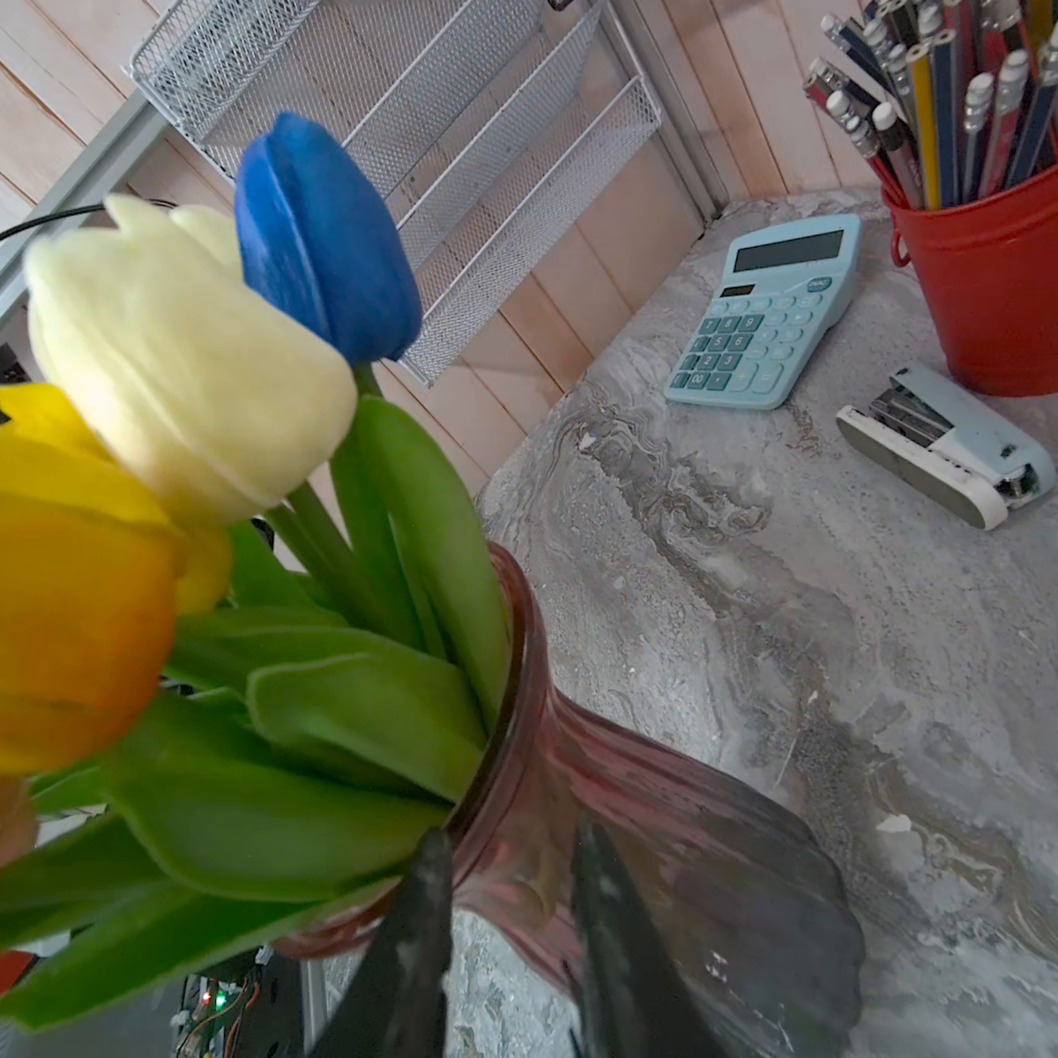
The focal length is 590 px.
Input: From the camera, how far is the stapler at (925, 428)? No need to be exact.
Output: around 32 centimetres
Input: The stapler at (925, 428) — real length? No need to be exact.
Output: around 9 centimetres
